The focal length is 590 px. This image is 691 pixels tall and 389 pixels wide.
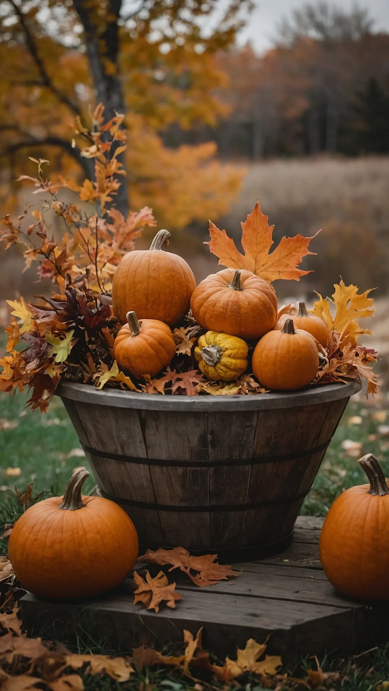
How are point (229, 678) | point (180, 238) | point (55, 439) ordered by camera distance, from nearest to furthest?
point (229, 678)
point (55, 439)
point (180, 238)

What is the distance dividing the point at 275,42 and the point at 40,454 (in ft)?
70.8

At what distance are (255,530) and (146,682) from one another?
73 centimetres

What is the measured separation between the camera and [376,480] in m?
2.11

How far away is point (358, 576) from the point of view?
2031 millimetres

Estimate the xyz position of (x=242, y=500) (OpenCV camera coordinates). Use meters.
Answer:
(0.18, 0.59, 2.25)

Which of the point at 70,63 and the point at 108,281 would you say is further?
the point at 70,63

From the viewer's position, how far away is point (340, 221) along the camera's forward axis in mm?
15414

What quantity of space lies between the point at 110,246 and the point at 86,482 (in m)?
1.53

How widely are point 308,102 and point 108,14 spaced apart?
1732cm

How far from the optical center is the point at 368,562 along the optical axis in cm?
202

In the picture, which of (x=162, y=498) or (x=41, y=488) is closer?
(x=162, y=498)

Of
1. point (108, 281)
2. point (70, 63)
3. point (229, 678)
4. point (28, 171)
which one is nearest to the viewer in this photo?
point (229, 678)

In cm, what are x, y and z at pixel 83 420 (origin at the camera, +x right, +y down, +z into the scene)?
(-44, 29, 234)

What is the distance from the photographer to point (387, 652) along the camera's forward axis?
81.0 inches

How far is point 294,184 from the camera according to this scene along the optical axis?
1731 centimetres

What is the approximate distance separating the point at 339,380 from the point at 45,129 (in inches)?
345

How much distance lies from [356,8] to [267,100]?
506 centimetres

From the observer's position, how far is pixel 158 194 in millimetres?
8734

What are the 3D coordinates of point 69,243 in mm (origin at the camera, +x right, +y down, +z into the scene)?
(-595, -484, 2828)

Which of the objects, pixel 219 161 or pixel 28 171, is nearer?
pixel 28 171

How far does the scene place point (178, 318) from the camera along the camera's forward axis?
2574 millimetres

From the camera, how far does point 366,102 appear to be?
1648cm
